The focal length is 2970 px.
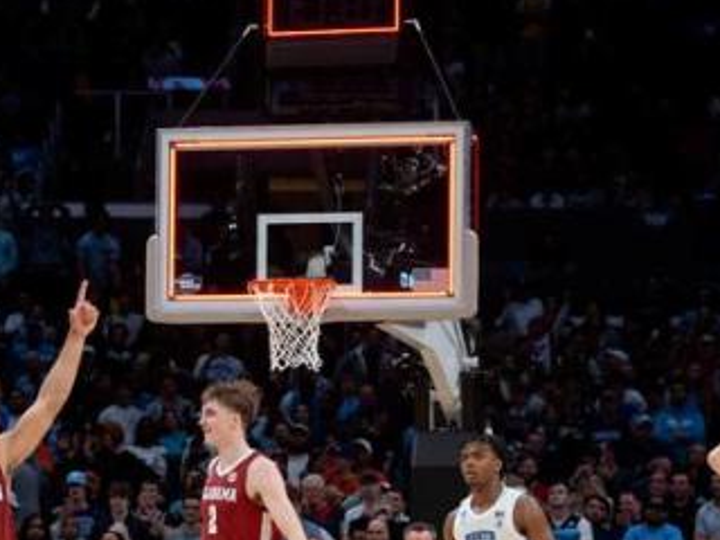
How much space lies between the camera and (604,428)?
1112 inches

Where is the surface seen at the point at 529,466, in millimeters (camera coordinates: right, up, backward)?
(1398, -1629, -24743)

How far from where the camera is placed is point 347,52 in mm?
21016

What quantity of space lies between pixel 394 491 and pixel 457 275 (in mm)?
5361

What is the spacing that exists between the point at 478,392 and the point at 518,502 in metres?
5.49

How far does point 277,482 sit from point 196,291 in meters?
6.30

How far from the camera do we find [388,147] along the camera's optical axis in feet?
66.8

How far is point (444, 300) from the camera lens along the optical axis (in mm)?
19849

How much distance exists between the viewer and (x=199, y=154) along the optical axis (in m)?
20.6

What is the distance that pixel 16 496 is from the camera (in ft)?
82.5

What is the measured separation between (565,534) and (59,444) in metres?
6.50

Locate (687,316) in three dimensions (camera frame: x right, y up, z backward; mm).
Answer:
(3477, -494, -32098)

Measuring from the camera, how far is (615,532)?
23554 mm

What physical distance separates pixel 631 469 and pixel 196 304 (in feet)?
25.3

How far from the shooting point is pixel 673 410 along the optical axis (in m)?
28.0

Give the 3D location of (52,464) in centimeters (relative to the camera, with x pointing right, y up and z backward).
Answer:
(-275, -175, -2648)

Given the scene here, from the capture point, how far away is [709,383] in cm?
2893
